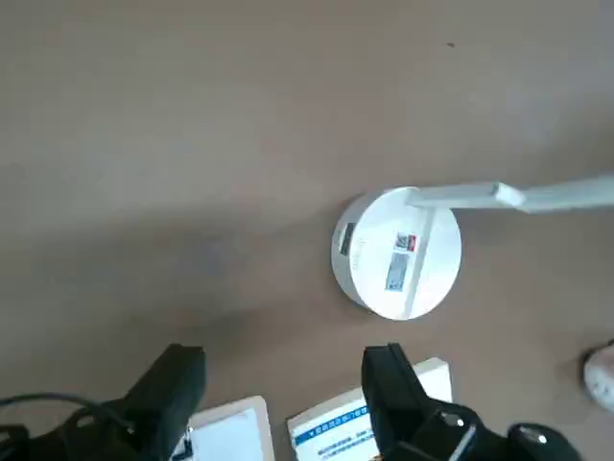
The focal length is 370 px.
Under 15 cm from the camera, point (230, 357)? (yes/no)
No
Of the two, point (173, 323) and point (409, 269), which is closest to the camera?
point (173, 323)
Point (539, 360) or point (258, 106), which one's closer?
point (258, 106)
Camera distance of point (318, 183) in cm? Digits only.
33
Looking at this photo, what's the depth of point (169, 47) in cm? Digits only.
27
